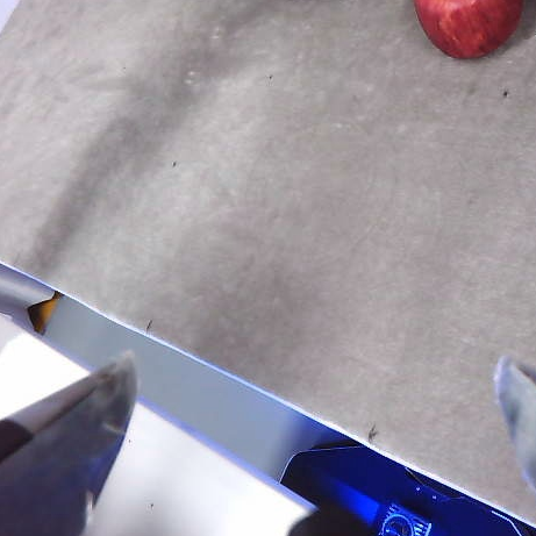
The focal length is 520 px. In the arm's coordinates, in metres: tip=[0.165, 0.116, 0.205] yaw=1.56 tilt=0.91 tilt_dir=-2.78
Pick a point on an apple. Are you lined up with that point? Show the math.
Apple: at (467, 24)
Going straight down, the gripper lands at: (464, 459)
Offset right in the image ≈ 0.041 m
Offset up in the image ≈ 0.258 m
Image right, in the arm's axes = (cos(yaw), sin(yaw)) = (cos(1.56), sin(1.56)) = (0.011, 1.000)
Image up, in the arm's axes = (-sin(yaw), cos(yaw)) = (-1.000, 0.011)
Move = offset right · image right + offset up · image up = 0.041 · (0.011, 1.000) + 0.258 · (-1.000, 0.011) = (-0.258, 0.044) m
Goal = tip + move = (0.165, 0.116) + (-0.258, 0.044) = (-0.093, 0.160) m
Length of the move = √((-0.258)² + 0.044²) = 0.262 m
Lined up (within 0.02 m)? 0.262 ≥ 0.02, so no
